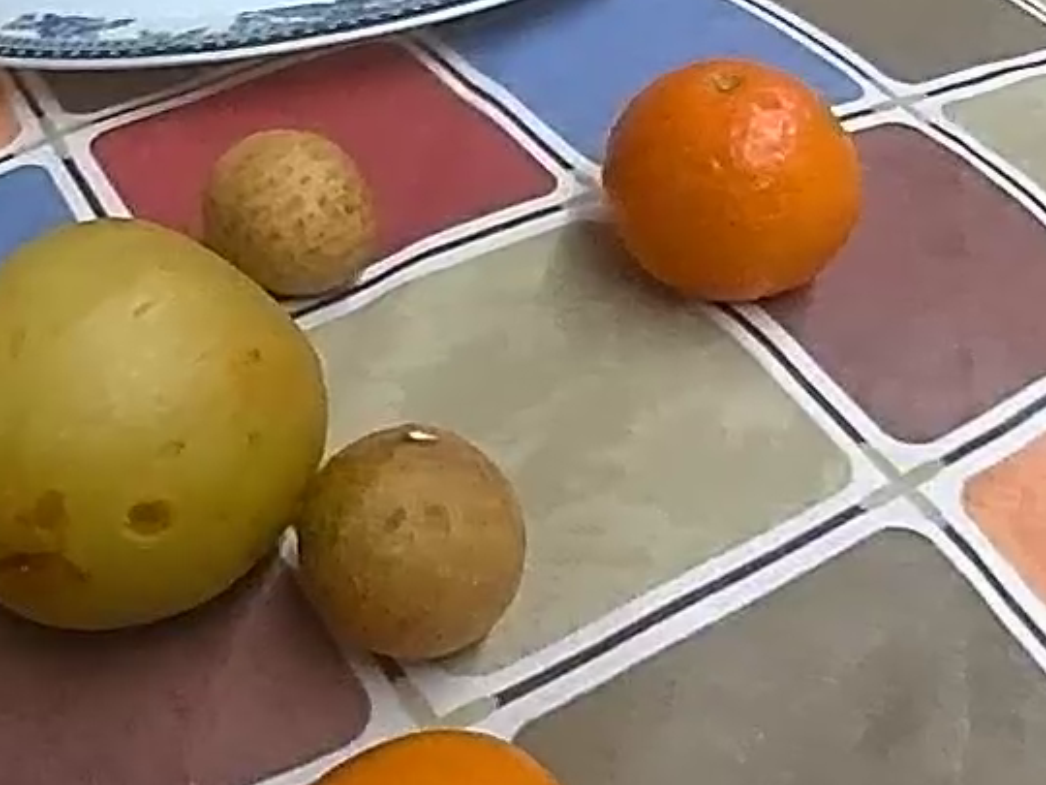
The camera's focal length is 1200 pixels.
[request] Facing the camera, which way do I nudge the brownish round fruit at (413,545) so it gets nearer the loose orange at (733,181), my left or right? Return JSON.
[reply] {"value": "left"}
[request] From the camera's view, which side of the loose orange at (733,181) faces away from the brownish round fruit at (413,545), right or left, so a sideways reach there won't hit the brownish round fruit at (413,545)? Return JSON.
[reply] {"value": "right"}
